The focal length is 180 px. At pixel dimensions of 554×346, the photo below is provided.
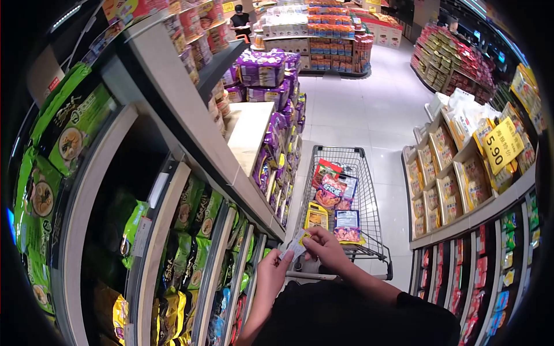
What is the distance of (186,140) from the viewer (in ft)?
1.21

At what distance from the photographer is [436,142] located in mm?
1026

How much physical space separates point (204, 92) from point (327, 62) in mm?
2624

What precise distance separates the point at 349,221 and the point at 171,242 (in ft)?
3.38

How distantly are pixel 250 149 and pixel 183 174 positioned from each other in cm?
37.3

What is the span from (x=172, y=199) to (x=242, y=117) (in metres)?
0.59

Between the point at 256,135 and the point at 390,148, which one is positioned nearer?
the point at 256,135

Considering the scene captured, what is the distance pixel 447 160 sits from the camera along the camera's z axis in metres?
0.88

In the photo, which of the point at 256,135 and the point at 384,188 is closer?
the point at 256,135

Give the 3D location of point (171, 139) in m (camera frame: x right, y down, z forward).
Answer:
(-0.264, -0.086, 0.371)

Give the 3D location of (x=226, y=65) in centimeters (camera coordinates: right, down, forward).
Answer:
(-16.8, -34.8, 47.0)

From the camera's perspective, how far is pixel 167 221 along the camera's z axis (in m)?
0.34

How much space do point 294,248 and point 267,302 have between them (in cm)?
16.6

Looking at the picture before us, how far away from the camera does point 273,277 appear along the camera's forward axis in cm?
38.6

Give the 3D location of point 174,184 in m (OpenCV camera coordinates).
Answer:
(-0.244, 0.024, 0.361)

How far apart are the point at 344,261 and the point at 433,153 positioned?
1402 millimetres

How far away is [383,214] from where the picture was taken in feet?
6.46

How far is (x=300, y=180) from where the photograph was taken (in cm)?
181.6

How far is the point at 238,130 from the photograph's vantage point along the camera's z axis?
794 millimetres

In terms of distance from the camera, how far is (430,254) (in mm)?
1013
